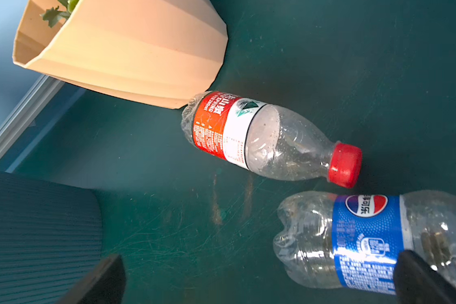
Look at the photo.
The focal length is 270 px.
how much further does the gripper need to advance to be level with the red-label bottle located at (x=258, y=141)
0.137 meters
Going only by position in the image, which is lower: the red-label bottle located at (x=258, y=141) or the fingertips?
The fingertips
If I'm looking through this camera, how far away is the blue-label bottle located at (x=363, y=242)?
0.164 meters
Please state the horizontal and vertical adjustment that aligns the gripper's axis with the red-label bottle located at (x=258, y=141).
Right 0.010 meters, down 0.035 meters
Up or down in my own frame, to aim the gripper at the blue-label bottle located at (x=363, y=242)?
Down
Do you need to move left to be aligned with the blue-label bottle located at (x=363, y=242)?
No
